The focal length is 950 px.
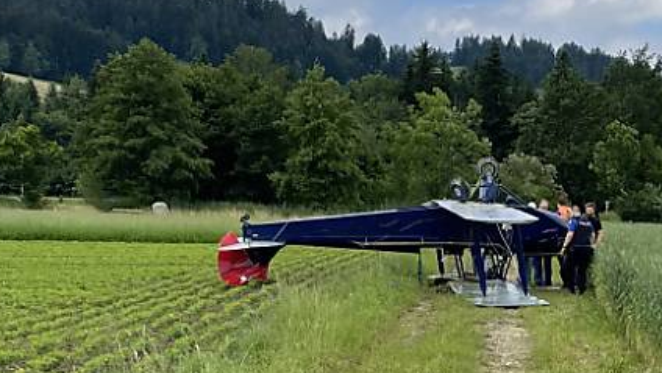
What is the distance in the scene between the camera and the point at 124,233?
36917 millimetres

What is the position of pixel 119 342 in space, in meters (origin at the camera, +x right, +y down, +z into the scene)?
(-2.56, 1.92, 12.74)

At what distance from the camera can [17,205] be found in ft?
228

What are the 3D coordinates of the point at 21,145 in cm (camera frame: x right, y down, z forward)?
(-2546, -360, 8569)

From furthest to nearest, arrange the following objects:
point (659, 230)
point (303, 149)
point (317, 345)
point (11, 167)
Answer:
point (11, 167)
point (303, 149)
point (659, 230)
point (317, 345)

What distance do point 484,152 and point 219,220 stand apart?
3460 centimetres

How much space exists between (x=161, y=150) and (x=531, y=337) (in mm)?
48171

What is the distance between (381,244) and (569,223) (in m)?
3.41

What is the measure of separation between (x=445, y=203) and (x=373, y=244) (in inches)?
58.6

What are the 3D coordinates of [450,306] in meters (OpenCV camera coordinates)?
(1.98, 1.98, 15.75)

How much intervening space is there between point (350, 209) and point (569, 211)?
4341 cm

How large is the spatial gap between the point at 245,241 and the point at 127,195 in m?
43.1

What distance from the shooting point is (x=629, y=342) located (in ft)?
38.7

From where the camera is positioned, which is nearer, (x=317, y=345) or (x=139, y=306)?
(x=317, y=345)

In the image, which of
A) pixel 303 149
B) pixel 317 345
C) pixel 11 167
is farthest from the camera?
pixel 11 167

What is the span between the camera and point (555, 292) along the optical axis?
17.8m

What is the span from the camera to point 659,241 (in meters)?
22.5

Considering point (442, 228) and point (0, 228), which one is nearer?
point (442, 228)

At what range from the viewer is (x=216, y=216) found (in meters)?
40.5

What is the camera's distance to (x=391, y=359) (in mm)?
10934

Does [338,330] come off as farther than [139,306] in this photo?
No

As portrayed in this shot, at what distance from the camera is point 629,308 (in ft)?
40.5

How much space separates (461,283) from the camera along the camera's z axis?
18172 mm
